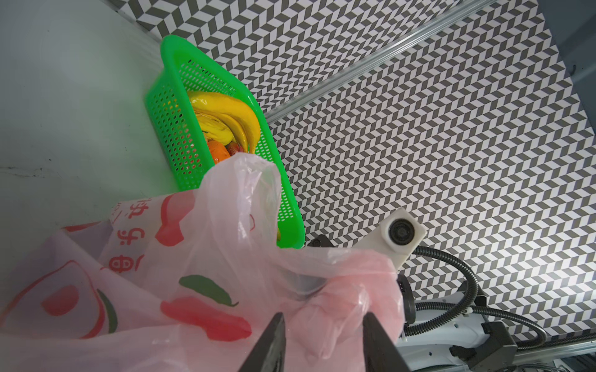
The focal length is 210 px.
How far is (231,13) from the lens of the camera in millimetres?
435

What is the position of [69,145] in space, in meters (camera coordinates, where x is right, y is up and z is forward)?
(-0.279, 0.060, 0.234)

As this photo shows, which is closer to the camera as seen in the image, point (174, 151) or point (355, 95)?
point (174, 151)

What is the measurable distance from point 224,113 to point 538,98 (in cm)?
86.8

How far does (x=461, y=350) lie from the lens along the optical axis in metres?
0.344

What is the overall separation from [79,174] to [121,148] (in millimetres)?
65

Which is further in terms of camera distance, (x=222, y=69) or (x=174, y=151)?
(x=222, y=69)

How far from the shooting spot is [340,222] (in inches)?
29.94

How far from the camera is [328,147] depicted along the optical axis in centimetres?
76.8

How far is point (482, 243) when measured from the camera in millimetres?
657

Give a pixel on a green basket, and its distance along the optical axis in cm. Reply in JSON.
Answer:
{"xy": [168, 135], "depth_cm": 32.2}

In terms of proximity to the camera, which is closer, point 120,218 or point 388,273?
point 388,273

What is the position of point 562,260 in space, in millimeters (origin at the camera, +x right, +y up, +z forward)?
(720, -158, 612)

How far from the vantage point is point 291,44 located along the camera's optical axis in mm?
556

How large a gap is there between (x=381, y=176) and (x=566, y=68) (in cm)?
58.3

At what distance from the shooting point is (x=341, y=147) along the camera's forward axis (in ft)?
2.483

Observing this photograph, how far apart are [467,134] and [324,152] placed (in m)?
0.462

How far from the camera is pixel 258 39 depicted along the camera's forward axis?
0.508 meters
